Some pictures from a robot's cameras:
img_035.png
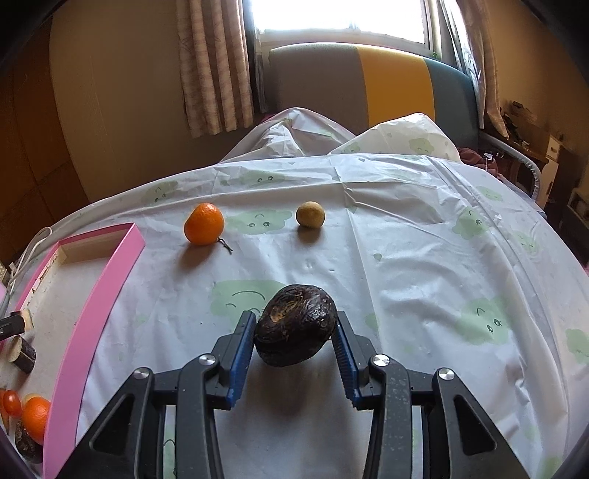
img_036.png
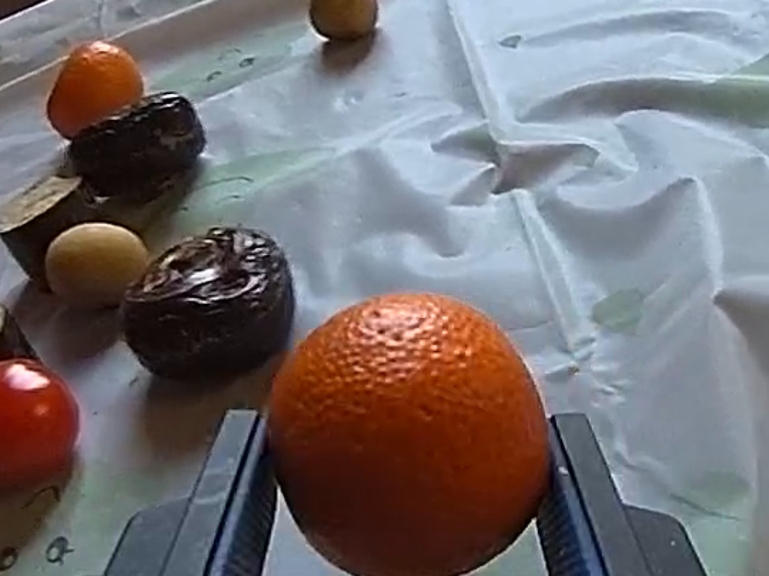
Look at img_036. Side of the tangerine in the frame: left.
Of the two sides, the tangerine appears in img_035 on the left.
